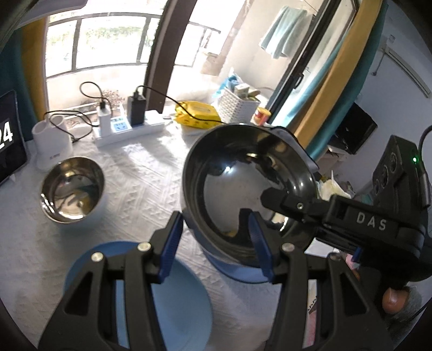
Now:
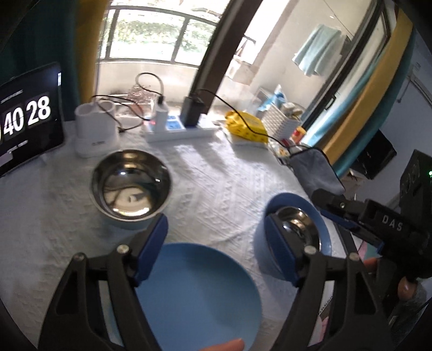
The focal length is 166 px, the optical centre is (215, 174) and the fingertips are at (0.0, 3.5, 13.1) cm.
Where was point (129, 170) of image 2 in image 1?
[71, 177]
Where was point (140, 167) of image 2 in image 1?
[79, 173]
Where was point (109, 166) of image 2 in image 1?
[55, 176]
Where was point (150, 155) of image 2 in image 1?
[88, 160]
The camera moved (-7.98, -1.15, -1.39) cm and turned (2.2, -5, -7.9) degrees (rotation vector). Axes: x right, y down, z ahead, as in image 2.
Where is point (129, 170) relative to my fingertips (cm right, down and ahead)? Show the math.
In image 1: (71, 177)
Lens distortion: too large to triangulate
Depth ≈ 22.6 cm
Right of the camera ≈ -12.9 cm
Down from the camera ≈ -0.6 cm
Offset = (right, down, depth) − fingertips = (-12.9, -0.6, 22.6) − (0.0, 3.5, 13.1) = (-12.9, -4.1, 9.5) cm
Between the fingers? no
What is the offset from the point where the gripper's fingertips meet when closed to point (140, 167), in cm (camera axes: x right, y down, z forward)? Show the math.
In image 1: (79, 173)
Lens distortion: too large to triangulate
Depth ≈ 23.3 cm
Right of the camera ≈ -11.3 cm
Down from the camera ≈ -1.0 cm
Offset = (right, down, depth) − fingertips = (-11.3, -1.0, 23.3) − (0.0, 3.5, 13.1) = (-11.3, -4.5, 10.2) cm
Between the fingers? no
